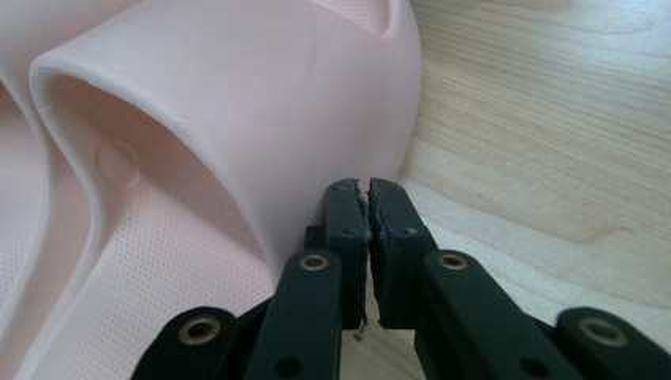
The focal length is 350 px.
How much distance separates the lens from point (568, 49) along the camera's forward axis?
153mm

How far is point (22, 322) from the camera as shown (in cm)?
14.0

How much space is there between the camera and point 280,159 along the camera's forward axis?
82 mm

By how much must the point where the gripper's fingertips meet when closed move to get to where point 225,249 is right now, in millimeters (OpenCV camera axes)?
(-51, 17, 20)

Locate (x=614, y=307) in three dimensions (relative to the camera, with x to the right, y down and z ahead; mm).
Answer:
(95, 40, 115)

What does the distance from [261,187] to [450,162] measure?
3.64 inches

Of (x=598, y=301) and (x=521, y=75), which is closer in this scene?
(x=598, y=301)

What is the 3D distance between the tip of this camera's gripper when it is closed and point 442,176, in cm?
4.8

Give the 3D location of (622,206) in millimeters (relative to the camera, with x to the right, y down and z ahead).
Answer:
(106, 6, 126)

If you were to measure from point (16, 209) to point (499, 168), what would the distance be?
0.763ft

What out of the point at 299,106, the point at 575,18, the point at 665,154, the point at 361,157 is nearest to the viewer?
the point at 299,106

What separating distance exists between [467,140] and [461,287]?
9.8cm

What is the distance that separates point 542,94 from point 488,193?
0.053 m

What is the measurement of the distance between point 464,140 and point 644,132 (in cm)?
6.8

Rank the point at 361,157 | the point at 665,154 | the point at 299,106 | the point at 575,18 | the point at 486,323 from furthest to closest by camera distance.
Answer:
the point at 575,18 → the point at 665,154 → the point at 361,157 → the point at 299,106 → the point at 486,323

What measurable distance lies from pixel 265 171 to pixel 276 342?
0.040 meters

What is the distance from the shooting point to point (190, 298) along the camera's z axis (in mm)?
124

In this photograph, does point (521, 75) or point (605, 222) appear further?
point (521, 75)

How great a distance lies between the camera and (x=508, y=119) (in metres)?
0.146

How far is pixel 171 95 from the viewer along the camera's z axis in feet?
0.230

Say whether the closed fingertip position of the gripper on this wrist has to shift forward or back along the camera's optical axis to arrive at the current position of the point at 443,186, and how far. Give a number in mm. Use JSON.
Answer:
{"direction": "forward", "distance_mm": 28}

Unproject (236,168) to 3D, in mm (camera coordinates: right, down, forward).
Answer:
(-21, -4, 74)

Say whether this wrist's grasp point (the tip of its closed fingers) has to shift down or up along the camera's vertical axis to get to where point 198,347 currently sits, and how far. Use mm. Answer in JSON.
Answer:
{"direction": "down", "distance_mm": 18}

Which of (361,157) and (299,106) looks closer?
(299,106)

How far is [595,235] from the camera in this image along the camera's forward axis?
0.408ft

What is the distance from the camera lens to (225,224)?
0.137 m

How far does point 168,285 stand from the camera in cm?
12.7
